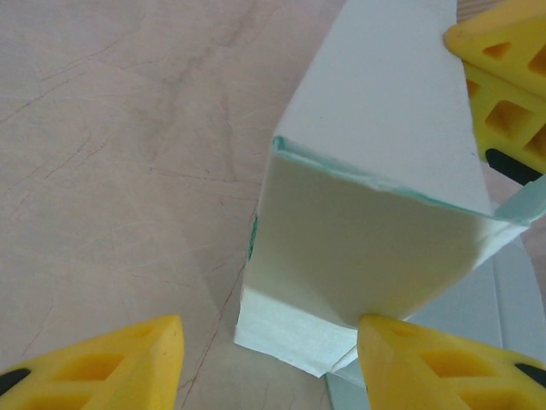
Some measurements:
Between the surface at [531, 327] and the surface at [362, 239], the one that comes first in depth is the surface at [362, 239].
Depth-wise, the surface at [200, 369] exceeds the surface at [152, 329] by 4.0 cm.
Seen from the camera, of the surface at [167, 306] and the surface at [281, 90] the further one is the surface at [281, 90].
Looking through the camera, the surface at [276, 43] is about 25.9 cm away.
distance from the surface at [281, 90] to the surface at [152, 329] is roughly 18.8 cm
